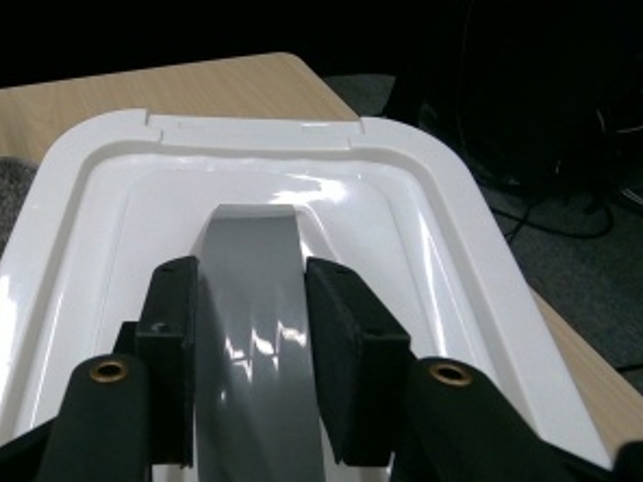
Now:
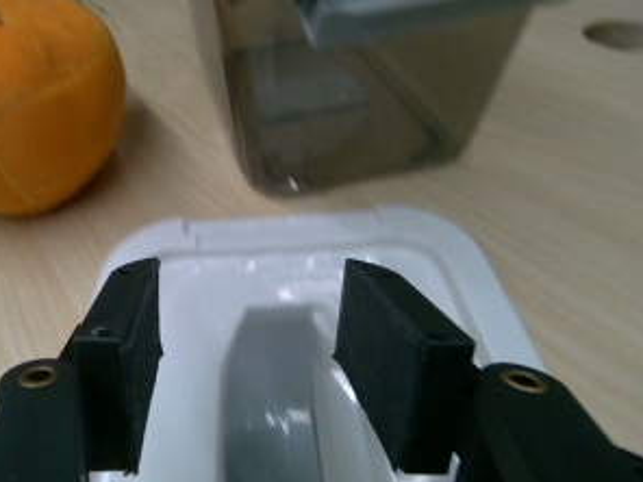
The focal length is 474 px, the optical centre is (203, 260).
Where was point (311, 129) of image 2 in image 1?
out of view
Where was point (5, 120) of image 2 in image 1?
out of view
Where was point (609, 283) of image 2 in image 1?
out of view
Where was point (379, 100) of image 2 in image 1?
out of view
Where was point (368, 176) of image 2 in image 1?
out of view
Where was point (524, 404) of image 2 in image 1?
on the gripper
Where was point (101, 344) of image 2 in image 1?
on the gripper
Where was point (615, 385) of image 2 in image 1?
out of view
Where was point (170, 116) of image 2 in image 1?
hidden
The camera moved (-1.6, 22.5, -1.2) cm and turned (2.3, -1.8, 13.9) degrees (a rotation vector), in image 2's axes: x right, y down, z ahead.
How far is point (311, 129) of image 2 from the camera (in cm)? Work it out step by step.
In image 1: out of view, so can't triangulate
Depth ≈ 22.2 cm
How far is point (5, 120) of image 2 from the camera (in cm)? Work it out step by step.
In image 1: out of view, so can't triangulate
Depth ≈ 20.7 cm
